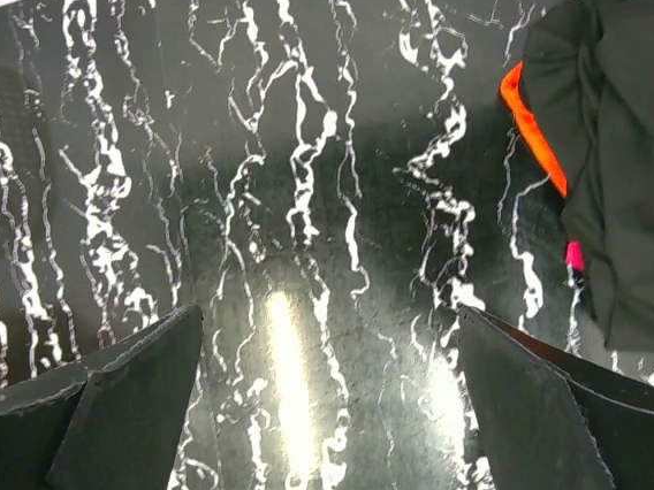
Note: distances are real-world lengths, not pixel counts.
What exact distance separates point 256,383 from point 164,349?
32.8 cm

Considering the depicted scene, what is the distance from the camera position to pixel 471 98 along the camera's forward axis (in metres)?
0.365

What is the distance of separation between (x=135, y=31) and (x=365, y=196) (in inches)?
10.80

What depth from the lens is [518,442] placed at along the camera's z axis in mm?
99

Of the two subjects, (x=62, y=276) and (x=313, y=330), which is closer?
(x=313, y=330)

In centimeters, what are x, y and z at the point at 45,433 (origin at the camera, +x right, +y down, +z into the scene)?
(-4.4, 2.9, 6.9)

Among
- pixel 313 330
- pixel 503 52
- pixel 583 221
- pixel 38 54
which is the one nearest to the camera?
pixel 583 221

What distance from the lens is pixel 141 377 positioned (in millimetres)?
102

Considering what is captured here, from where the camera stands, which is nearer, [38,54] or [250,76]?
[250,76]

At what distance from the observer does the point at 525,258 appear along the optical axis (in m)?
0.362

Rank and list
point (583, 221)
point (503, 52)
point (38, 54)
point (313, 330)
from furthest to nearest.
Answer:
point (38, 54) > point (313, 330) > point (503, 52) > point (583, 221)

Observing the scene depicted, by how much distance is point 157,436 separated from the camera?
0.111 meters

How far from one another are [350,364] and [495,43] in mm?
294

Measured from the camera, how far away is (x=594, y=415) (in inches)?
2.77

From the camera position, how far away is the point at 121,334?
0.459 meters

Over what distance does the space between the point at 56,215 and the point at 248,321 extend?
0.772 ft

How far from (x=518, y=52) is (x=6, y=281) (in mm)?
554

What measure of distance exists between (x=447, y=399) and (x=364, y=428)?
8.0 centimetres

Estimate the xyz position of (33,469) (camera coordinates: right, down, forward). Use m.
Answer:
(-0.044, 0.034, 0.066)

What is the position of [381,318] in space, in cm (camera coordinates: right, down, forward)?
(4.8, 6.4, 39.3)

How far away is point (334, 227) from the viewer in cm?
39.9

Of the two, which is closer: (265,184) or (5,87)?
(265,184)

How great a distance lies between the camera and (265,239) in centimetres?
41.5
